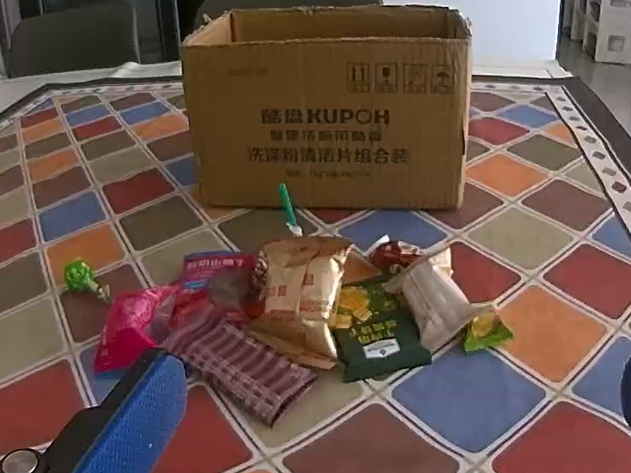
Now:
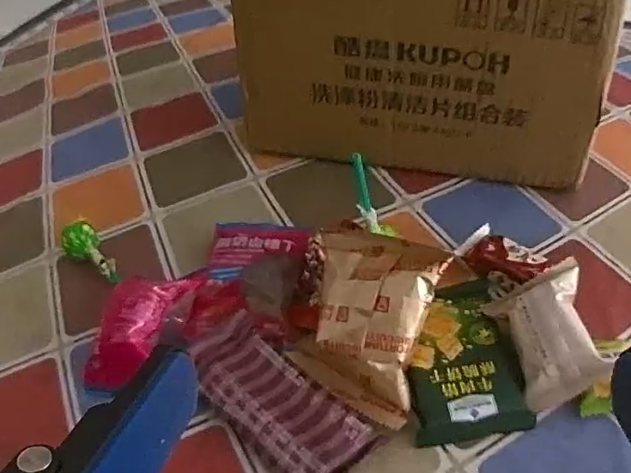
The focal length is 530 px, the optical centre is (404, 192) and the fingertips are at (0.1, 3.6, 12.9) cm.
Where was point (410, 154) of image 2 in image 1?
[326, 194]
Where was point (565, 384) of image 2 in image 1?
[448, 327]
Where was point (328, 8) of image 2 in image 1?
[255, 88]
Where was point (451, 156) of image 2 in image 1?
[356, 192]
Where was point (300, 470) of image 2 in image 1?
[262, 402]
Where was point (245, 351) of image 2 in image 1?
[215, 330]
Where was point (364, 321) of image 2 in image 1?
[297, 293]
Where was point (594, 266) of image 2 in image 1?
[473, 257]
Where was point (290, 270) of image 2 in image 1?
[243, 279]
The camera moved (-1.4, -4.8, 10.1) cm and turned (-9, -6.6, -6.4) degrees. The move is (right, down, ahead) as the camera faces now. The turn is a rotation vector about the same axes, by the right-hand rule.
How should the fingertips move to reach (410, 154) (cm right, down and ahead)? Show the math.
In image 1: (326, 194)
Lens distortion: small
Corrected for the turn = (326, 194) rotated by (9, 6.6, 6.4) degrees = (392, 105)
Shift in y = 105 - 154 = -49 px
Pixels from centre = 105 - 192 = -87 px
Depth = (focal length × move down - pixels from centre × move ahead) / shift = (530 × (-4.8) - (-87) × 10.1) / (-49) = (-2544 - (-878.7)) / (-49) = -1665.3 / (-49) = 34.0 cm
Right of the camera = (x - centre x) × depth / focal length = (410 - 404) × 34.0 / 530 = 0.4 cm
Down from the camera = (y - centre y) × depth / focal length = (154 - 192) × 34.0 / 530 = -2.4 cm
From the fingertips = (right, down, depth) - fingertips = (0.4, -2.4, 34.0) - (0.1, 3.6, 12.9) = (0.3, -6.0, 21.1) cm
Would closing now pinch that exact spot? no
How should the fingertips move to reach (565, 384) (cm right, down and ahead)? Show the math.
In image 1: (448, 327)
Lens distortion: too large to triangulate
Estimated depth ≈ 21.0 cm
Right of the camera ≈ 6.9 cm
Down from the camera ≈ 8.2 cm
From the fingertips = (right, down, depth) - fingertips = (6.9, 8.2, 21.0) - (0.1, 3.6, 12.9) = (6.8, 4.6, 8.1) cm
Would closing now pinch that exact spot? no
